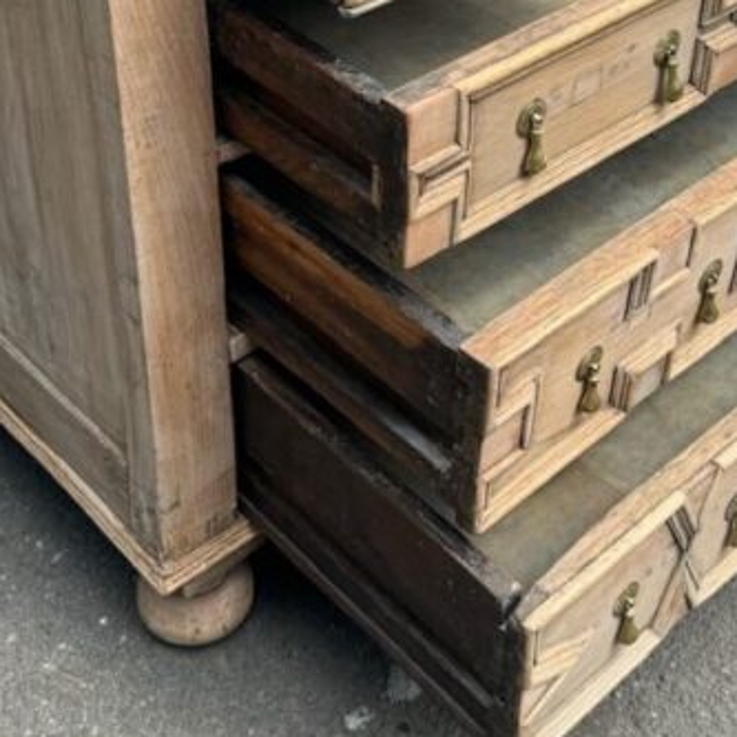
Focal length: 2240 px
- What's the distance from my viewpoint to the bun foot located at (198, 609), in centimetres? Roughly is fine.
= 194
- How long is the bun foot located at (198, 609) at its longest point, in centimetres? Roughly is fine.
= 10
